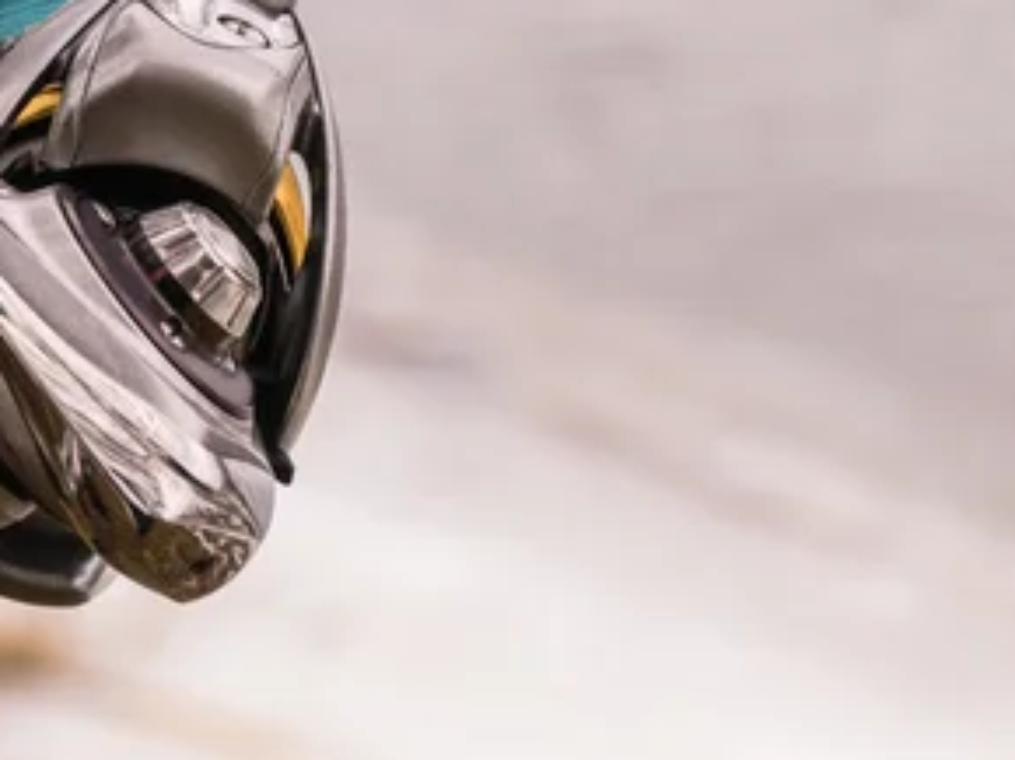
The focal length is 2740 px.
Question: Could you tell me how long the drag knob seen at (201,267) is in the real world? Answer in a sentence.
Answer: It measures roughly 1.8 cm.

